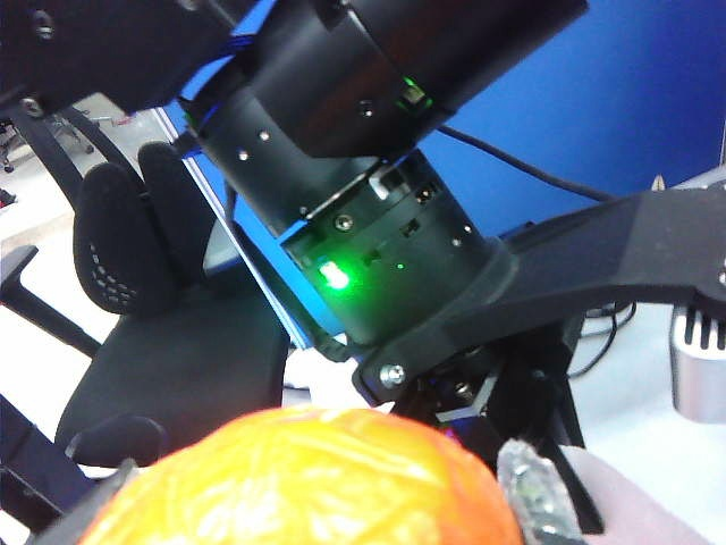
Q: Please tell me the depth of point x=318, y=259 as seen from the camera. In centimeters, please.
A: 15.8 centimeters
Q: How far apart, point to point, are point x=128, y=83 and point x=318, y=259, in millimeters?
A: 70 millimeters
